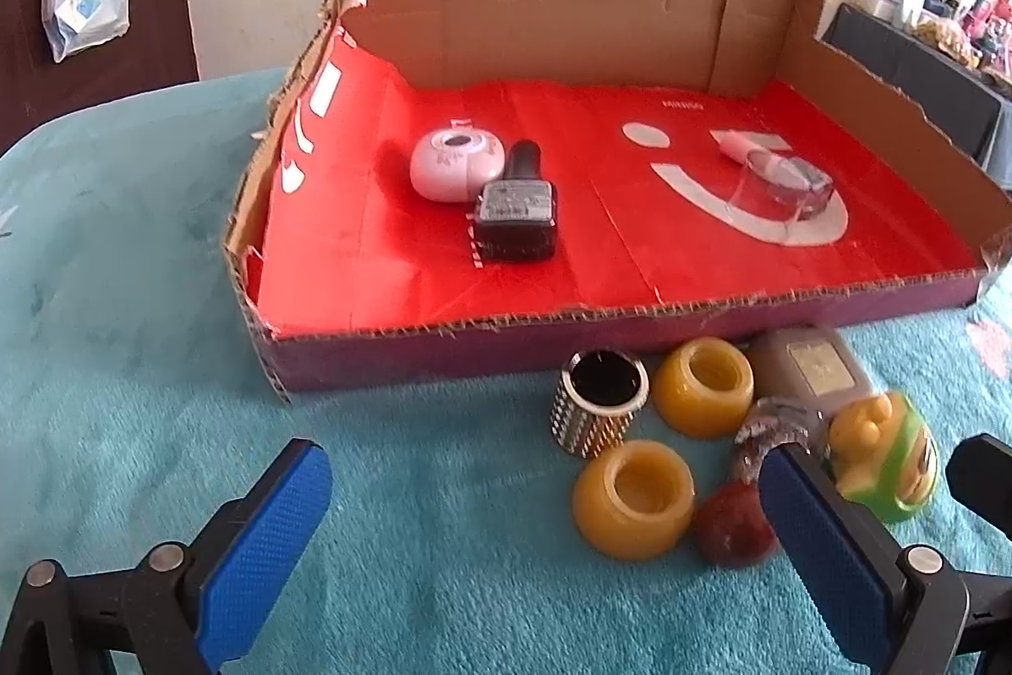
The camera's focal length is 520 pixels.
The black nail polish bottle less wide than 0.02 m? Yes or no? No.
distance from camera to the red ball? Roughly 0.129 m.
